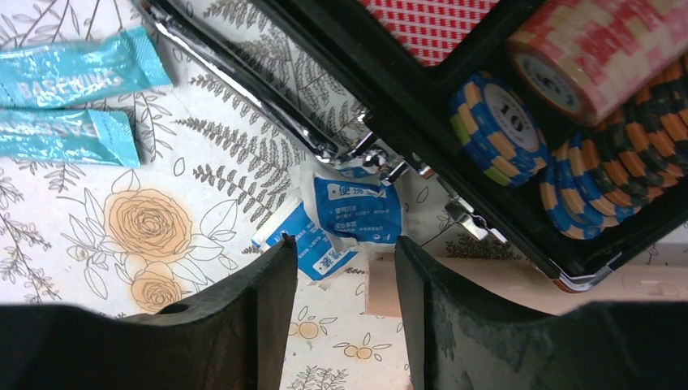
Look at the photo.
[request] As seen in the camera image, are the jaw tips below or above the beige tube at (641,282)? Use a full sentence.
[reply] In the camera image, the jaw tips are above the beige tube at (641,282).
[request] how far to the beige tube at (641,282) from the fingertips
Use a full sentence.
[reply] The straight-line distance between the gripper tips and the beige tube at (641,282) is 132 millimetres.
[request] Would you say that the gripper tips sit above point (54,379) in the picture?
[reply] Yes.
